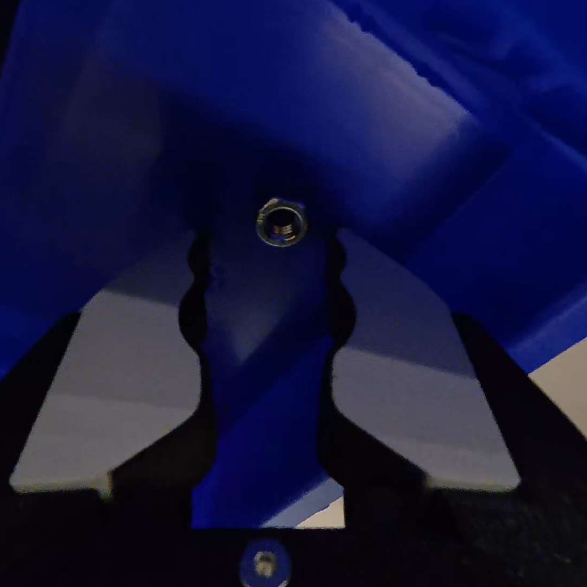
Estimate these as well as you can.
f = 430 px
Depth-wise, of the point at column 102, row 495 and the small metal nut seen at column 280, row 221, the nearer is the point at column 102, row 495.
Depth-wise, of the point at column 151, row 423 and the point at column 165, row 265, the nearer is the point at column 151, row 423.
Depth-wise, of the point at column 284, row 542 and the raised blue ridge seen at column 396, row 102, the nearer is the point at column 284, row 542.
